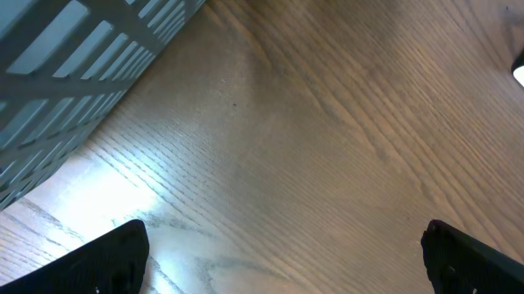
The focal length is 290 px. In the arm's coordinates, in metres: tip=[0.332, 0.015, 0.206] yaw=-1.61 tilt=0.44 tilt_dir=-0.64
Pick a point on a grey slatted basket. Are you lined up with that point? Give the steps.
Grey slatted basket: pixel (89, 27)
Spot straight below the gripper: (230, 148)
Error right in the image ≈ -0.067 m
Error up in the image ≈ 0.074 m
Image right, in the arm's axes = (cos(yaw), sin(yaw)) = (cos(-1.61), sin(-1.61)) = (-0.039, -0.999)
Image up, in the arm's axes = (-sin(yaw), cos(yaw)) = (0.999, -0.039)
Move = error right × image right + error up × image up = -0.067 × (-0.039, -0.999) + 0.074 × (0.999, -0.039) = (0.077, 0.064) m
Goal = tip + move = (0.332, 0.015) + (0.077, 0.064) = (0.409, 0.079) m
Length of the move = √(0.077² + 0.064²) = 0.100 m
Lined up (within 0.02 m)? 0.100 ≥ 0.02, so no
